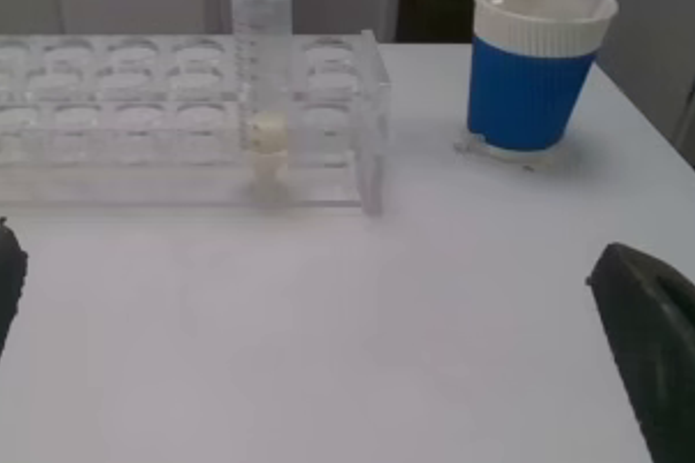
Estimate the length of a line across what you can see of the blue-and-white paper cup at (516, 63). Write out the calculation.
Real span: about 6.5 cm
Edge pixels: (473, 50), (583, 85)
Span in the image = sqrt((583 - 473)^2 + (85 - 50)^2) = 115 px
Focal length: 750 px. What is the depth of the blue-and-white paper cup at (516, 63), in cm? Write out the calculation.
Distance = focal length * real span / span in the image = 750 * 6.5 / 115 = 42.4 cm
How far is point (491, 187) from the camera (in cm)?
43.5
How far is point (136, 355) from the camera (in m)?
0.328
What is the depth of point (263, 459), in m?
0.284
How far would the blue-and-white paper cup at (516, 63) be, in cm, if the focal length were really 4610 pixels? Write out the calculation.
Distance = focal length * real span / span in the image = 4610 * 6.5 / 115 = 260.6 cm
